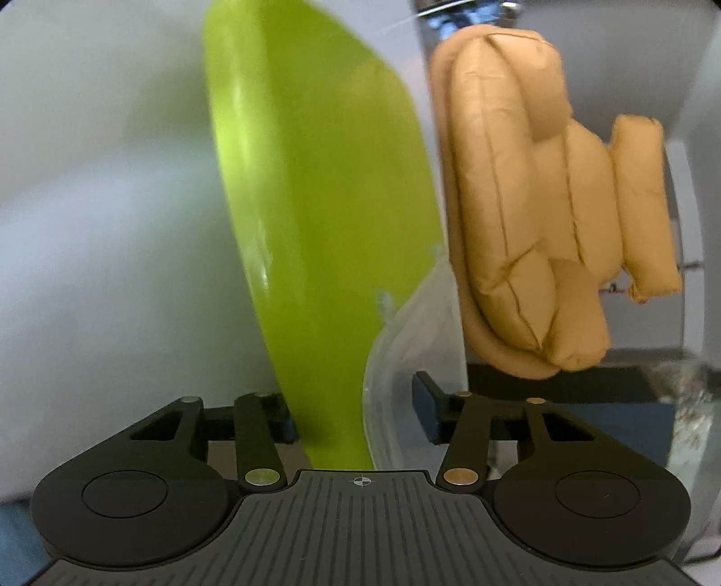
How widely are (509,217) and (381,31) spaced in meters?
0.39

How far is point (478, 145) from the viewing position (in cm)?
52.8

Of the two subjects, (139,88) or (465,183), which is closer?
(139,88)

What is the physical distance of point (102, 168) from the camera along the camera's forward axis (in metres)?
0.10

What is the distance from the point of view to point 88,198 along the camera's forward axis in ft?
0.31

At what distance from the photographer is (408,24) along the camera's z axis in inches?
13.27

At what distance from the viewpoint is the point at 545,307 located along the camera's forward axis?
0.59 metres

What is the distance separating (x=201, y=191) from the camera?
140 mm

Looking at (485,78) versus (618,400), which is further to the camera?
(618,400)

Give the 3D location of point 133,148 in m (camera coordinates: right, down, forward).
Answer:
(-0.095, -0.065, 0.108)

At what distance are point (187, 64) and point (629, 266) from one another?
1.31 meters

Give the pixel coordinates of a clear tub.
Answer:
(405, 360)

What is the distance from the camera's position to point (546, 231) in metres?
0.86

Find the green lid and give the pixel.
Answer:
(325, 203)

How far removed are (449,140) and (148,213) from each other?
60.7 centimetres

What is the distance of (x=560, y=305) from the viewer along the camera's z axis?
2.071 ft

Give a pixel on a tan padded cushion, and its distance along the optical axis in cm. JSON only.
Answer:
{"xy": [517, 203], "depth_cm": 54.2}

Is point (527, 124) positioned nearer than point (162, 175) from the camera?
No

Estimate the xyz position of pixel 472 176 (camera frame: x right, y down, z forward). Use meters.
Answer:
(0.198, -0.222, 0.545)

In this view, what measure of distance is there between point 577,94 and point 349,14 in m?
3.22
